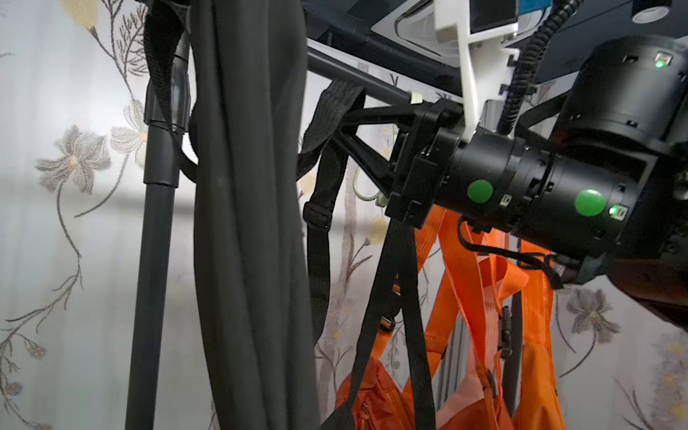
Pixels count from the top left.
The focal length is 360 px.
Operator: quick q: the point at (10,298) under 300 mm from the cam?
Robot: no
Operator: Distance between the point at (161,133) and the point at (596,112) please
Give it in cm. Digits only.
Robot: 27.6
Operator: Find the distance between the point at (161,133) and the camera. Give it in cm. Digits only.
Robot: 24.1
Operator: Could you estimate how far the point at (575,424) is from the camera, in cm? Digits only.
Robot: 76.7
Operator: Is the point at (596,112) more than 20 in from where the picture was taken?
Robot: no
